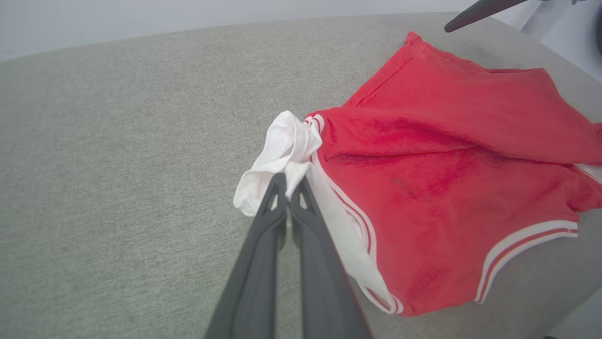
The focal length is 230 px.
Looking through the camera, the pale wall near <140, 19> is about 18 inches away.
Comparing how far the surface at <441, 28> and the surface at <380, 92> are from the camera, the farther is the surface at <441, 28>.
As far as I can tell, the surface at <193, 208> is 7 inches from the camera.
